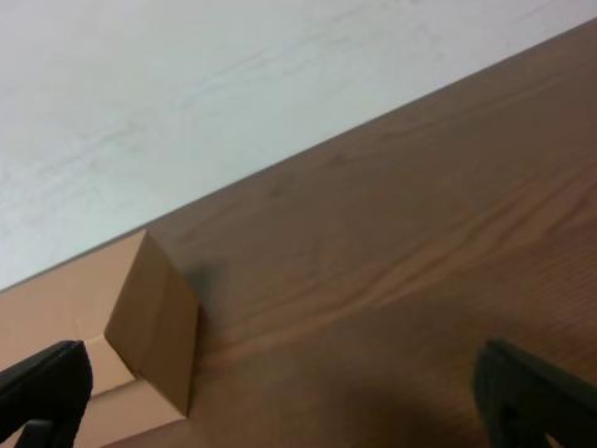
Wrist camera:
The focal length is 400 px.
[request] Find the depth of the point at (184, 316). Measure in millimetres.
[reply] 370 mm
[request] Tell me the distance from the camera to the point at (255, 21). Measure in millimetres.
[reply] 517 mm
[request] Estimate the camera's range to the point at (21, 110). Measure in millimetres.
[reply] 514 mm
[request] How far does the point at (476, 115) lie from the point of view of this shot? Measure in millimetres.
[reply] 503 mm
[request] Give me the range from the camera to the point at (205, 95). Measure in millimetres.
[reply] 551 mm
